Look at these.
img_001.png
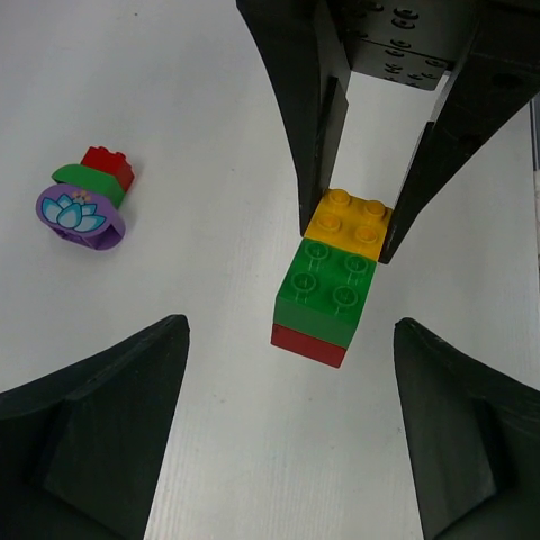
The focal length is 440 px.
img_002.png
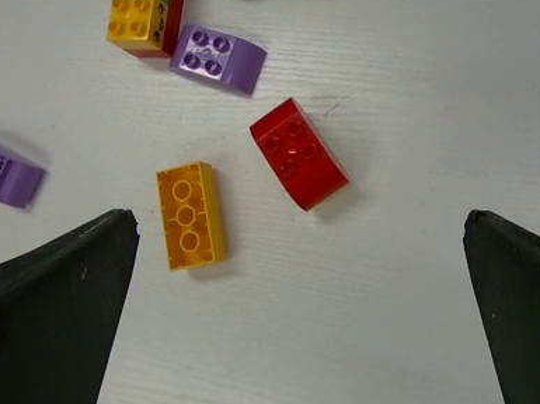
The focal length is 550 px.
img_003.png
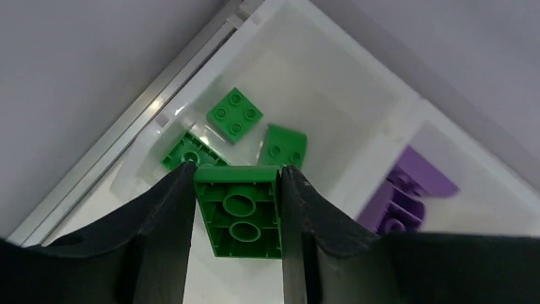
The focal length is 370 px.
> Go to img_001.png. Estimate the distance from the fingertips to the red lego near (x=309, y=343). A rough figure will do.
29mm
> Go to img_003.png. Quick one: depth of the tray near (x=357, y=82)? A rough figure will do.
272mm
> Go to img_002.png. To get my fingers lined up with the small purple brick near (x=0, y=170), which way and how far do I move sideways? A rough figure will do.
Left 208mm
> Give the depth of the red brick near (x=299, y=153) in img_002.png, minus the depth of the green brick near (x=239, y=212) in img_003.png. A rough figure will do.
172mm
